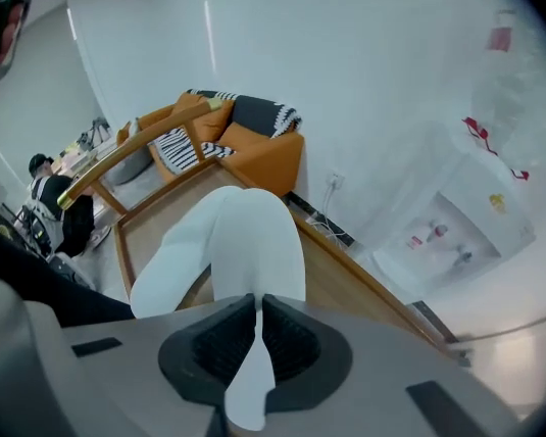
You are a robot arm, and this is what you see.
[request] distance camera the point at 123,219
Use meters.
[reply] 0.261
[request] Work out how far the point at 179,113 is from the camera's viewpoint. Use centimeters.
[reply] 24.9
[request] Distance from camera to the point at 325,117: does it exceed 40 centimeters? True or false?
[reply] True
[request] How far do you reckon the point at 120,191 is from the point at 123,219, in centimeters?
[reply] 174.2
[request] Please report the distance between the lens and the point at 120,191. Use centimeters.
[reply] 126.9
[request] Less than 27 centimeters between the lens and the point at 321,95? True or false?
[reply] False
